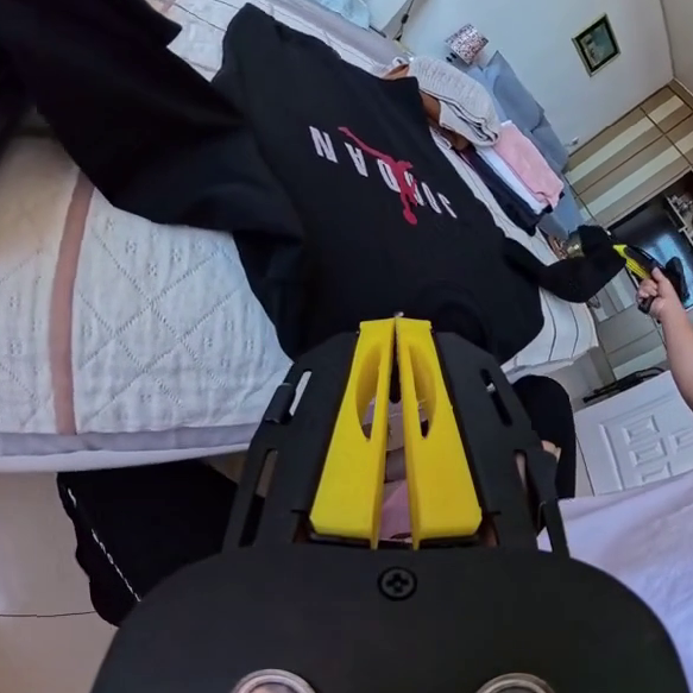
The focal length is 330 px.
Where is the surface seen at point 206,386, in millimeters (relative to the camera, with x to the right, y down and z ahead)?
(-89, 26, 202)

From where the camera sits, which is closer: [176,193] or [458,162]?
[176,193]

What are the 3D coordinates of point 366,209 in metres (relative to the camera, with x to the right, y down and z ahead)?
(0.019, -0.140, 0.326)

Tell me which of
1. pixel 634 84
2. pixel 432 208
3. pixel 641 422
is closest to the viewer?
pixel 432 208

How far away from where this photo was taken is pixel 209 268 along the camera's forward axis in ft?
0.652

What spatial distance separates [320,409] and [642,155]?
467.8 cm

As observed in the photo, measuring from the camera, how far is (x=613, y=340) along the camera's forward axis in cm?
297.4

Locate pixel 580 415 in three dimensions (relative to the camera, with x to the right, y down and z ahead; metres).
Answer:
(1.655, 0.518, 1.993)

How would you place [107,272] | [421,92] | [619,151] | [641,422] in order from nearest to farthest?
[107,272] → [421,92] → [641,422] → [619,151]

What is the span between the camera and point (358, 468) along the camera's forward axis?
0.242 feet

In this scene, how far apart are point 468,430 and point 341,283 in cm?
20.1

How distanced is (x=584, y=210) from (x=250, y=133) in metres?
4.334

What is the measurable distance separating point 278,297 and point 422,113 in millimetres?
701

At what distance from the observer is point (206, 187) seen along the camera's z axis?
0.188 m

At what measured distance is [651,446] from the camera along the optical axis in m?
1.526

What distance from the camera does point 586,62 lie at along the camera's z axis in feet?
6.134

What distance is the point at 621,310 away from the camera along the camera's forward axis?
2.906 meters

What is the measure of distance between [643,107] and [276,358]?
196.13 inches

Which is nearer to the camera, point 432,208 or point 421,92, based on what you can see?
point 432,208

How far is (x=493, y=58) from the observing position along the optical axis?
5.943 ft

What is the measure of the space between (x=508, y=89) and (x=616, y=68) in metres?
1.613

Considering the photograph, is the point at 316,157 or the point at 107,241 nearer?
the point at 107,241

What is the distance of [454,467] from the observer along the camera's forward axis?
0.234 feet
